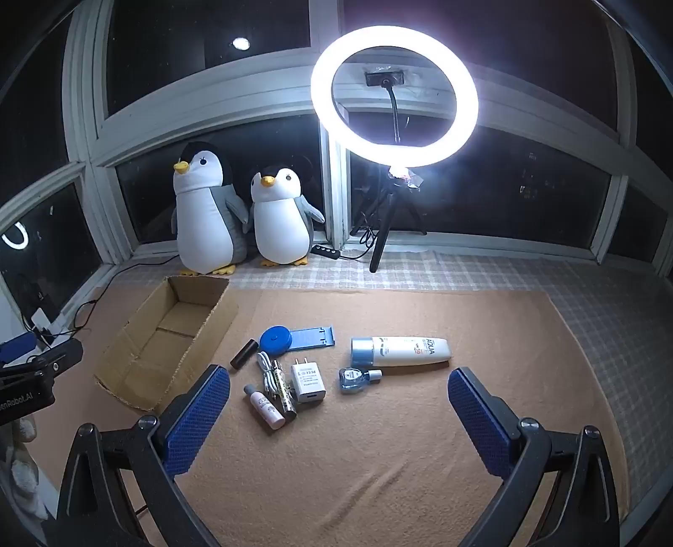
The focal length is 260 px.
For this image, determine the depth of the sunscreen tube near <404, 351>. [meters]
0.338m
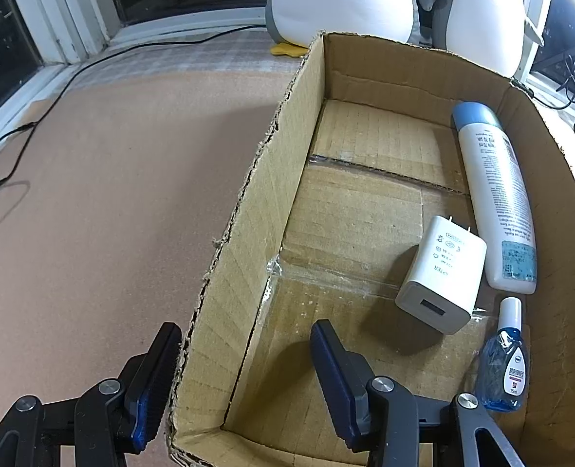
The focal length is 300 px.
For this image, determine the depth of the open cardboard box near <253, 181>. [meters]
0.103m
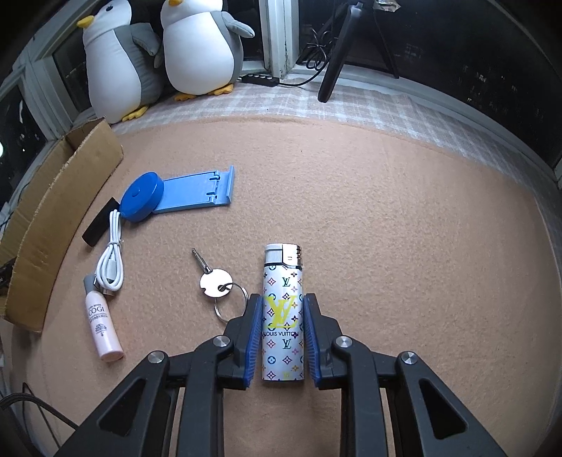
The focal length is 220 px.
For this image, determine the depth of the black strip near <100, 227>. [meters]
0.155m
